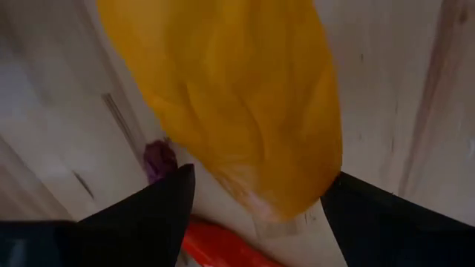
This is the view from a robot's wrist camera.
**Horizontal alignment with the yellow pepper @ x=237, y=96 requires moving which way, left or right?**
left

